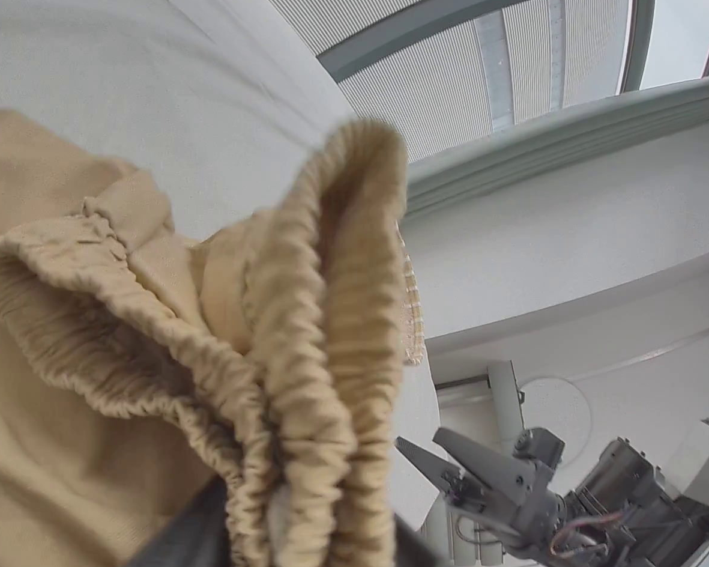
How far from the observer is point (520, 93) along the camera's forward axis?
1378mm

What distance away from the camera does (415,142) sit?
1.592m

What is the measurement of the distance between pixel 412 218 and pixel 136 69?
192.4cm

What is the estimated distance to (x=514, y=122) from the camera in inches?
61.11

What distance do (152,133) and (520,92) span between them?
1.747 meters

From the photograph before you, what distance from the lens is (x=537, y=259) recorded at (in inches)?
70.42

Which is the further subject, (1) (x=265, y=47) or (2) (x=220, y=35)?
(1) (x=265, y=47)

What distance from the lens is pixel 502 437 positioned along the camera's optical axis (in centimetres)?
193.5

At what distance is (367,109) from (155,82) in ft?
4.329

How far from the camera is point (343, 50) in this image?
111.6 centimetres

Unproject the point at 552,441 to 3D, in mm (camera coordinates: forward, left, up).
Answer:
(234, -177, -129)

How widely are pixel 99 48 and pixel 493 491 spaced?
450 mm

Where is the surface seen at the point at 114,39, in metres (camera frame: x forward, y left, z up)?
(0.178, 0.192, 0.223)

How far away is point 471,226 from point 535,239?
392 mm

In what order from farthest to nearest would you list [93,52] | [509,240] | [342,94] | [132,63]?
[509,240], [342,94], [132,63], [93,52]

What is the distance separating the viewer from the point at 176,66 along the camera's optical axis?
25.0 centimetres

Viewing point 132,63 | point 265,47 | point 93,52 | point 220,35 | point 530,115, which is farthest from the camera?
point 530,115

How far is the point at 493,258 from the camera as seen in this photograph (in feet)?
6.142

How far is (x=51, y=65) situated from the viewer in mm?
122

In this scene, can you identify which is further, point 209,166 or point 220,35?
point 220,35

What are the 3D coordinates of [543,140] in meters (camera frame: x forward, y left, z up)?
(1.557, -1.060, 0.773)

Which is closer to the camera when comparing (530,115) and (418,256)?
(530,115)

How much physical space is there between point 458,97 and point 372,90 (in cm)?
42.5
